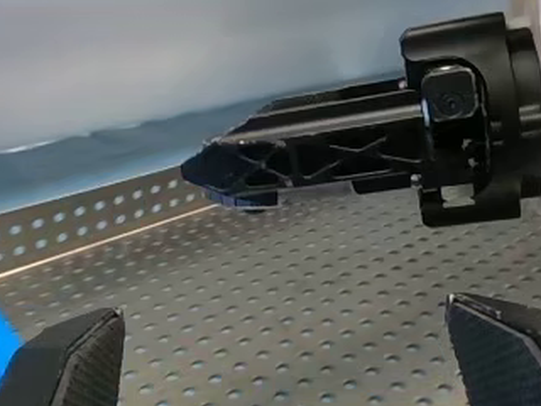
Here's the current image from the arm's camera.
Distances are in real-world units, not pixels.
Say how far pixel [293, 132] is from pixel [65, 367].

approx. 11.9 centimetres

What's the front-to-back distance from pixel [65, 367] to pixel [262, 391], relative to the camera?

approx. 22.9 centimetres

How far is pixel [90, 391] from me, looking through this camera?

approx. 8.3 centimetres

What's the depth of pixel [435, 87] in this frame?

approx. 17.2 centimetres

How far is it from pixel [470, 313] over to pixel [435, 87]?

approx. 8.7 centimetres

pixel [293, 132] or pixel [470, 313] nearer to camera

pixel [470, 313]

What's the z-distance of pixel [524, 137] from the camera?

approx. 17.3 centimetres

